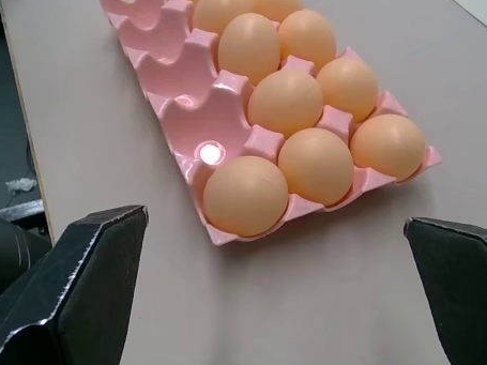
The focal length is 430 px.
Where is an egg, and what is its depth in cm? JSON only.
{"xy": [245, 193], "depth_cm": 19.2}
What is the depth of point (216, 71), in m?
0.266
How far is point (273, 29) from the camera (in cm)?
26.1
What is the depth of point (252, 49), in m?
0.251
